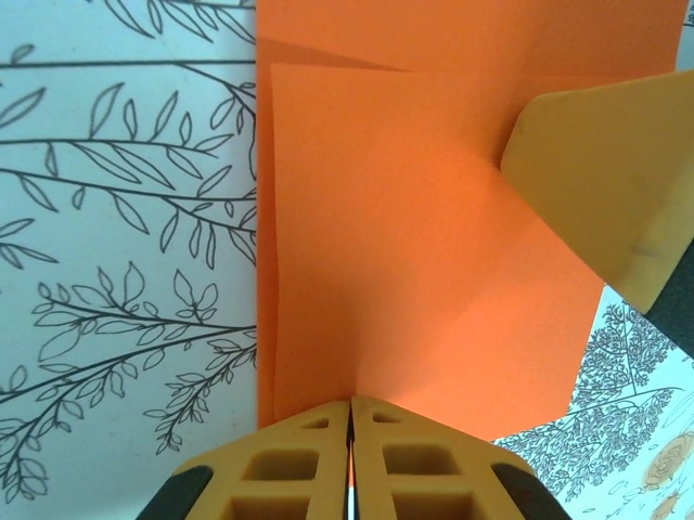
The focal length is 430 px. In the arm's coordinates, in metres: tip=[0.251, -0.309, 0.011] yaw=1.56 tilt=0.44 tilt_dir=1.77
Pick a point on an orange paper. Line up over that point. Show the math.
Orange paper: at (512, 40)
Going straight down, the gripper lands at: (347, 413)
Offset right in the picture ~ 0.035 m
Offset up in the picture ~ 0.075 m
Picture right, in the arm's axes = (cos(yaw), sin(yaw)) = (cos(1.56), sin(1.56)) = (0.011, 1.000)
Picture up, in the arm's axes = (-sin(yaw), cos(yaw)) = (-1.000, 0.011)
Move = offset right * picture right + offset up * picture up = 0.035 * (0.011, 1.000) + 0.075 * (-1.000, 0.011) = (-0.075, 0.036) m
Target = tip + move = (0.251, -0.309) + (-0.075, 0.036) = (0.176, -0.273) m
Distance to move = sqrt((-0.075)**2 + 0.036**2) = 0.083 m
Lined up before moving (within 0.02 m)? 0.083 >= 0.02, so no
